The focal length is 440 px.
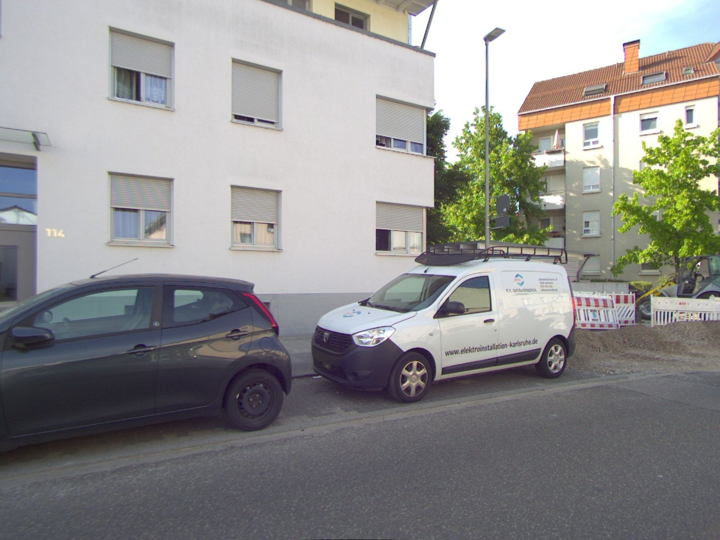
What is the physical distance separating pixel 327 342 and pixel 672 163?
2412cm

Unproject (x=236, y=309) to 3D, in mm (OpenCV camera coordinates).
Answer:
(-1211, 375, 4316)

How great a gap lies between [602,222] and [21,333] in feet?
103

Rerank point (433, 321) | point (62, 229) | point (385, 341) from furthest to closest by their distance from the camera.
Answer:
point (62, 229)
point (433, 321)
point (385, 341)

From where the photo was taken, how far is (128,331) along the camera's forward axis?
374 cm

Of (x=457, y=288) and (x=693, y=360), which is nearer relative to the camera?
(x=457, y=288)

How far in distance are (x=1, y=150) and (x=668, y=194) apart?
28.2 m

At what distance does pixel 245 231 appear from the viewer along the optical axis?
10308 mm

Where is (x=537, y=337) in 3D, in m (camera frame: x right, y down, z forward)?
(2.66, 0.97, 6.64)

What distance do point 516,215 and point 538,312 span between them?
26322 millimetres

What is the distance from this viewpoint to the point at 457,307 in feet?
18.9

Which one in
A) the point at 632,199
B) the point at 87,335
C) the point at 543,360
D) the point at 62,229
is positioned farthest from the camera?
the point at 632,199

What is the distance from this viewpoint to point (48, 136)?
814 centimetres

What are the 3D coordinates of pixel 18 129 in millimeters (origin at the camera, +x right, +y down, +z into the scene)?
(-6104, -2415, 7883)

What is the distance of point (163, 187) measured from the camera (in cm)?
921

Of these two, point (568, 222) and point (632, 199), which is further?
point (568, 222)

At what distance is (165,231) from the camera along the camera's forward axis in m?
9.22

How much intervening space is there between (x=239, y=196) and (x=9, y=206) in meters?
4.28

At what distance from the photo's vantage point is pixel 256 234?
1043cm

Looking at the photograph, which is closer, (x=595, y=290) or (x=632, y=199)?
(x=595, y=290)

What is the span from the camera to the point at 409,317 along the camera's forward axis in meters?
5.43

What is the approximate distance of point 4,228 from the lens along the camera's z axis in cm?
824

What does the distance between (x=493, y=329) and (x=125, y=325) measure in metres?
4.56
